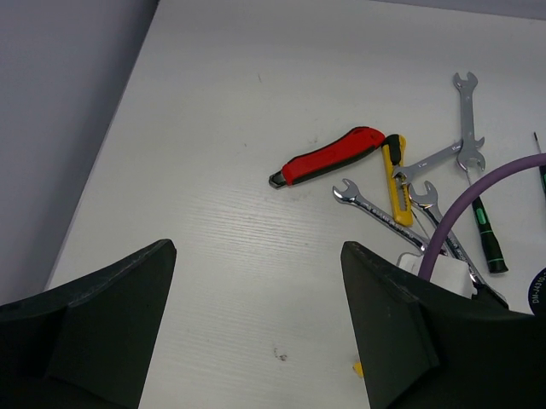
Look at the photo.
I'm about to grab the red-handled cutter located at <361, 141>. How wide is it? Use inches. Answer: ~1.2 in.
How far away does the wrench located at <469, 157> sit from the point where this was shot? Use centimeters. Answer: ~43.0 cm.
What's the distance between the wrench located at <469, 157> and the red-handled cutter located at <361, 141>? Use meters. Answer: ~0.144 m.
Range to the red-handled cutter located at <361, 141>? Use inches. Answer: ~16.8 in.
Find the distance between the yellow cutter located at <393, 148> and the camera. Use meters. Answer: ~0.432 m.
